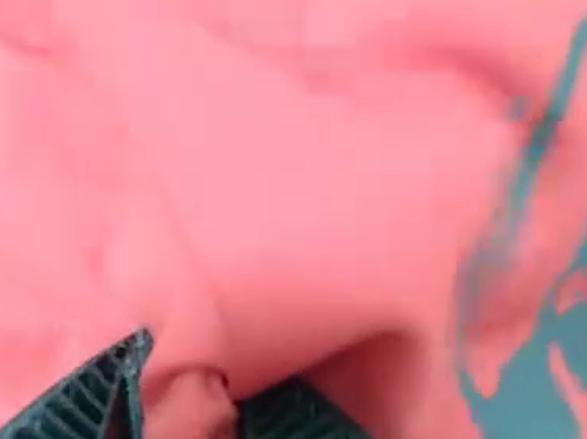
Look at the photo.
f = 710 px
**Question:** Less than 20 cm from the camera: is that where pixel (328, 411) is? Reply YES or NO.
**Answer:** YES

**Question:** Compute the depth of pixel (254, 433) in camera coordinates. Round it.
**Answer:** ~11 cm

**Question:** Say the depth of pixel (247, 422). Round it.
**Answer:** ~11 cm

